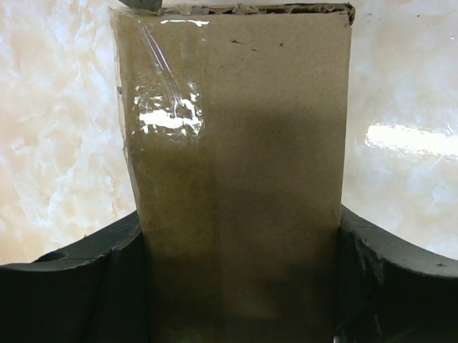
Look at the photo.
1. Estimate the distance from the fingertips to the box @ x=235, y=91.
7.4 centimetres
